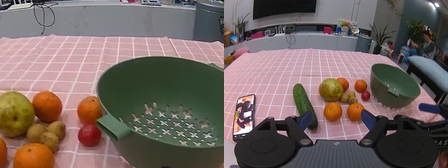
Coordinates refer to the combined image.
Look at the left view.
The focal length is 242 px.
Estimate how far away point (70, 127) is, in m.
0.349
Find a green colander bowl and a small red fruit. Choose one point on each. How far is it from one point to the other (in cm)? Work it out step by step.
Green colander bowl: at (177, 115), depth: about 34.9 cm
Small red fruit: at (89, 135), depth: about 30.3 cm
Gap in the image plane: about 13.8 cm
Depth gap = 34.9 - 30.3 = 4.6 cm
Total distance = sqrt(gap in the image plane^2 + depth gap^2) = sqrt(13.8^2 + 4.6^2) = 14.5 cm
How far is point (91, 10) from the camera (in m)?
1.689
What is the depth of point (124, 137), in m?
0.214
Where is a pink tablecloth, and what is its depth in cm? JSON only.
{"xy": [52, 61], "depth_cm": 56.2}
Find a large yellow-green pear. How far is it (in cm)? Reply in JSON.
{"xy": [12, 113], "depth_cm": 30.2}
